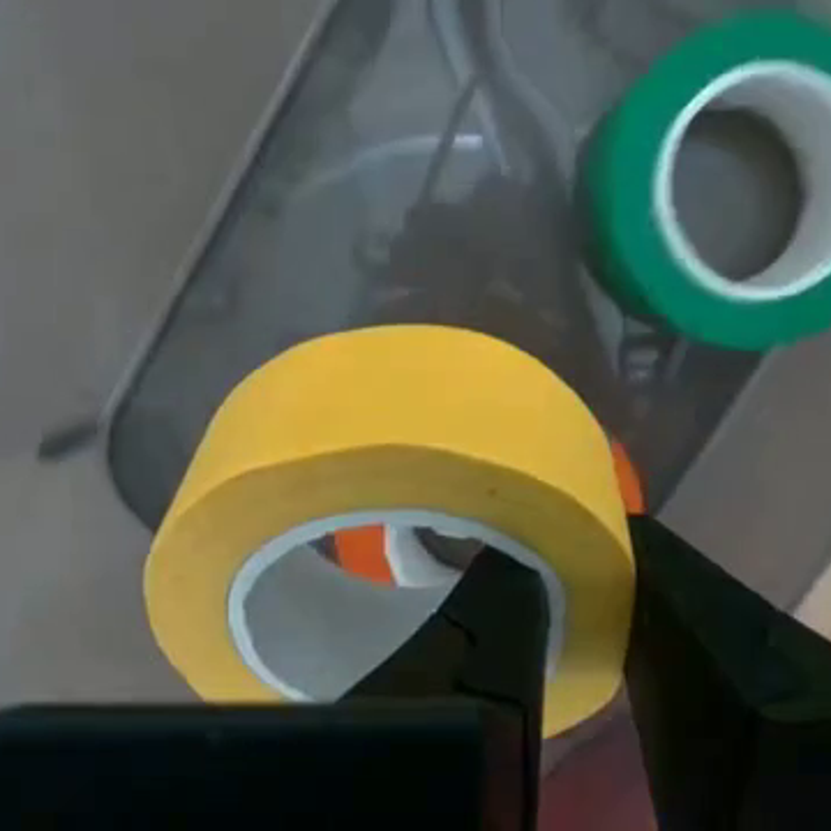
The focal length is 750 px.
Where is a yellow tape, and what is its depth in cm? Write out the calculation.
Pixel: (412, 425)
Edges: (174, 498), (629, 543)
Apparent size = √((629 - 174)² + (543 - 498)²) = 457 px
Physical size ≈ 5.2 cm
Depth = focal length · physical size / apparent size = 750 · 5.2 / 457 = 8.5 cm
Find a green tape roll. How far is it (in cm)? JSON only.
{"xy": [765, 61], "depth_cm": 13.5}
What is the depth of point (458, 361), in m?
0.089
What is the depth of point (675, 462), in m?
0.181
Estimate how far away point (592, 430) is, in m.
0.099
